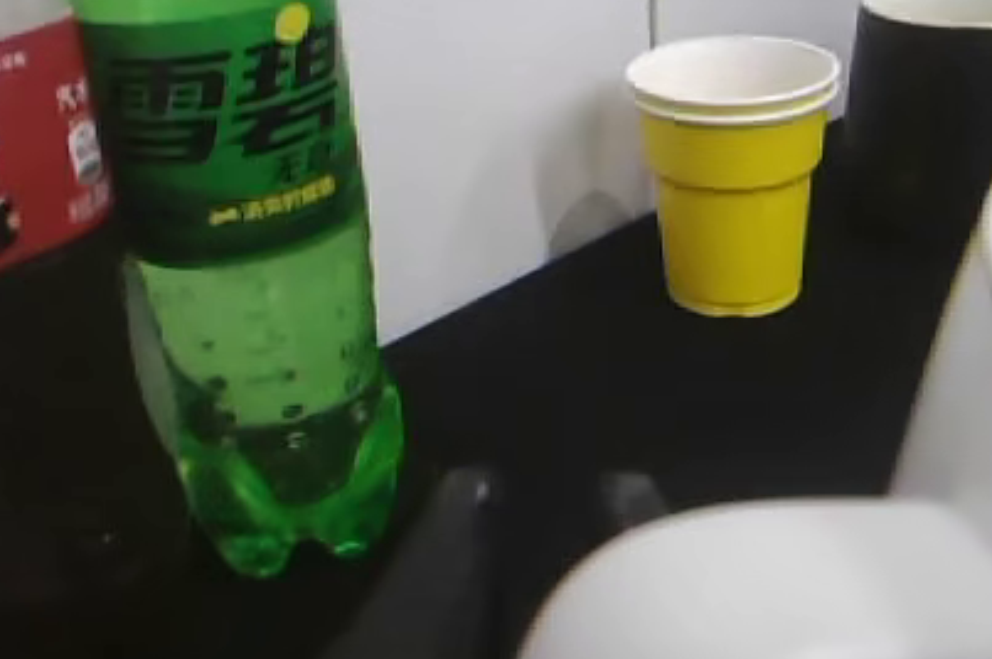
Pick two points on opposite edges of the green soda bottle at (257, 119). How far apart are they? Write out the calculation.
Real size ≈ 5.6 cm
Opposite edges: (104, 143), (352, 105)
Size in pixels = √((352 - 104)² + (143 - 105)²) = 251 px
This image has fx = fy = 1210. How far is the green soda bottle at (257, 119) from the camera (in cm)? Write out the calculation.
Distance from the camera = focal length × real size / size in pixels = 1210 × 5.6 / 251 = 27.0 cm
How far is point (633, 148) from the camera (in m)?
0.492
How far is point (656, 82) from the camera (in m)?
0.422
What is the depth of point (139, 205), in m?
0.268
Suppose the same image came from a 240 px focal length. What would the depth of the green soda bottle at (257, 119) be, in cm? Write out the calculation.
Distance from the camera = focal length × real size / size in pixels = 240 × 5.6 / 251 = 5.4 cm
